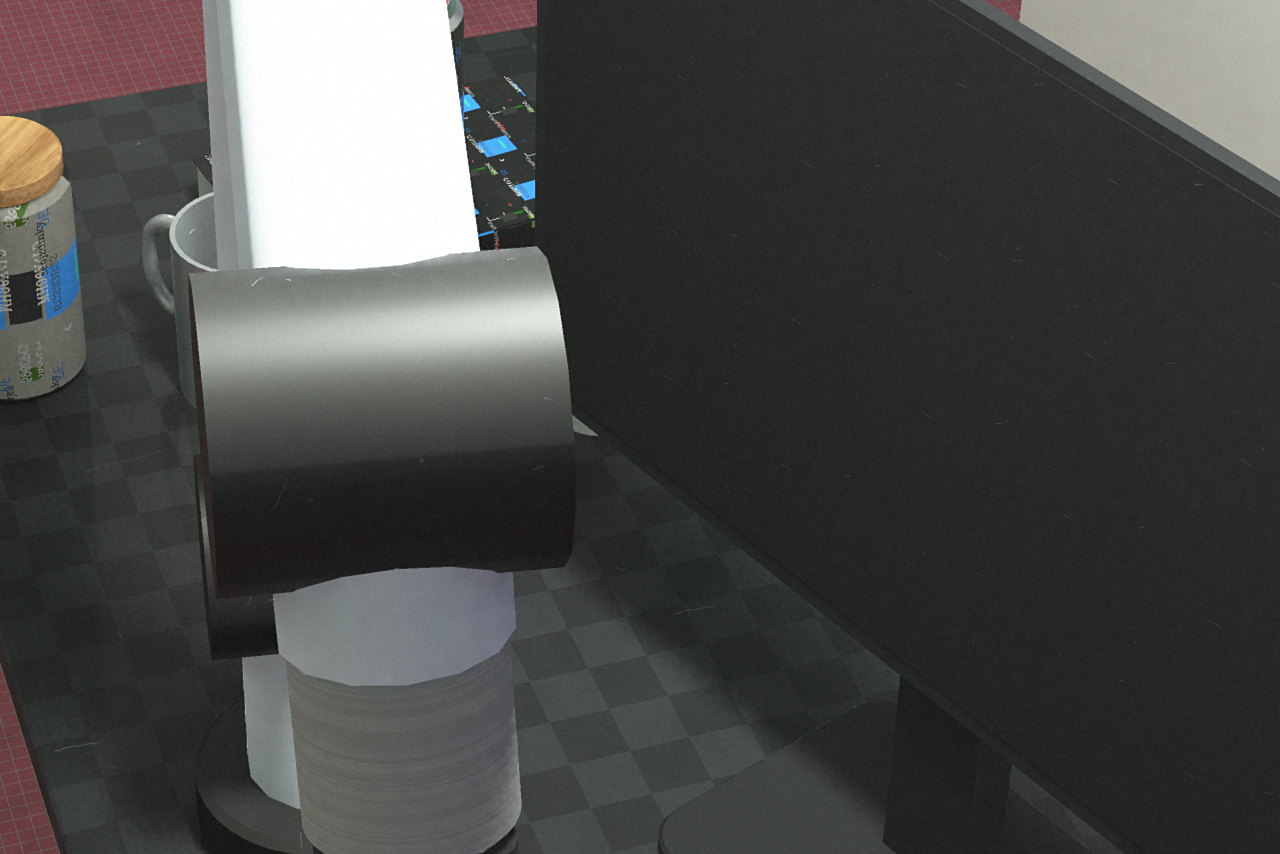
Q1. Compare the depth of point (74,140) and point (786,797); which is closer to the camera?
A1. point (786,797)

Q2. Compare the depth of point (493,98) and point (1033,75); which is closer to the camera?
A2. point (1033,75)

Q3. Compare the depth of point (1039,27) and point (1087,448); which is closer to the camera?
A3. point (1087,448)

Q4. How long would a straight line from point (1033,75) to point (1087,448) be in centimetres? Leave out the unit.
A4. 17

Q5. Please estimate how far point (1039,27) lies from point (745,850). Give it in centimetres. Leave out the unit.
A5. 91

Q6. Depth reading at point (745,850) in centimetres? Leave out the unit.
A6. 169

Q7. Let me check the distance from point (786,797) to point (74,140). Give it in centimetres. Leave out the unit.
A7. 73

